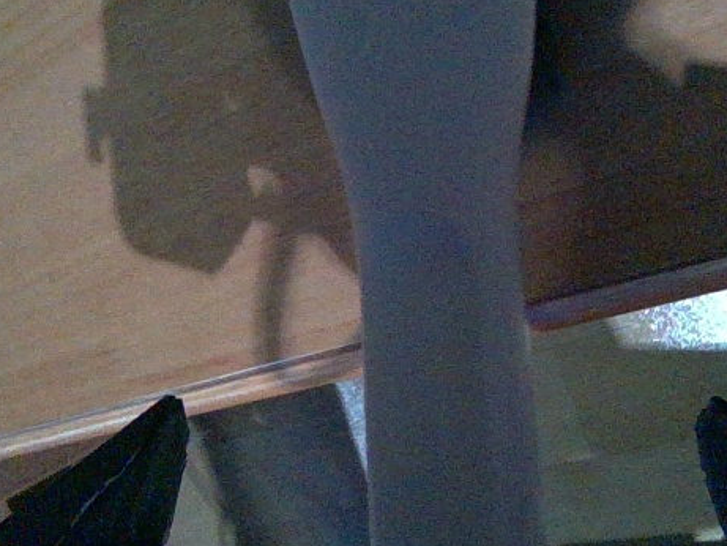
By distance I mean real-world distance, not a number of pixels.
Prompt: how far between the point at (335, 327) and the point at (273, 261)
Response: 0.024 m or so.

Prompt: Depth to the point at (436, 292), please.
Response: The point at (436, 292) sits about 0.085 m away.

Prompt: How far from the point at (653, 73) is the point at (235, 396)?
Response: About 0.136 m apart.

